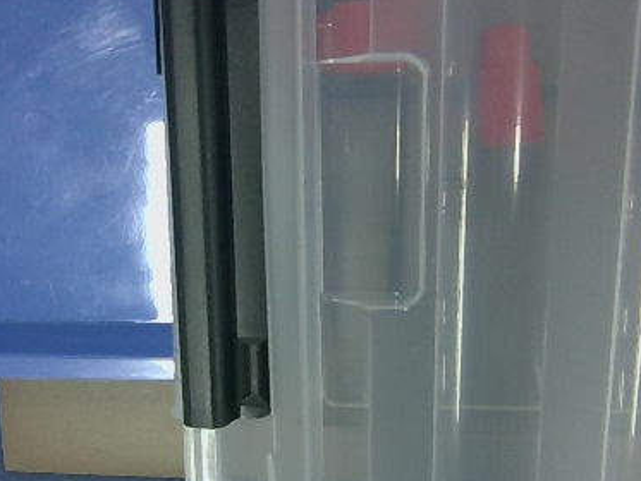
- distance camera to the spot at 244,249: 27 centimetres
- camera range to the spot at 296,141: 26 centimetres
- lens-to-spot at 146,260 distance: 45 centimetres
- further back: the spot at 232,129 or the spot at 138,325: the spot at 138,325
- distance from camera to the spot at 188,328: 27 centimetres
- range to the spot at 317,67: 27 centimetres
